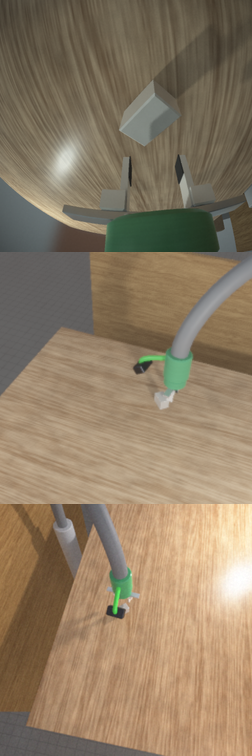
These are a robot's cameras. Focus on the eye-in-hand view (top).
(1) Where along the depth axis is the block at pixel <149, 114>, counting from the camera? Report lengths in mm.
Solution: 93
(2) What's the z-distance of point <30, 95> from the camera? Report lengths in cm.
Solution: 13.4
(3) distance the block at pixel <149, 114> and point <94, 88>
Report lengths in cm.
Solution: 6.0
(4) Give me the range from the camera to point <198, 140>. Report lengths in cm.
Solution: 14.0
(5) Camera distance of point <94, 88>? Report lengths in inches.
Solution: 4.7
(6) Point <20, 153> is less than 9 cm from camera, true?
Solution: No.
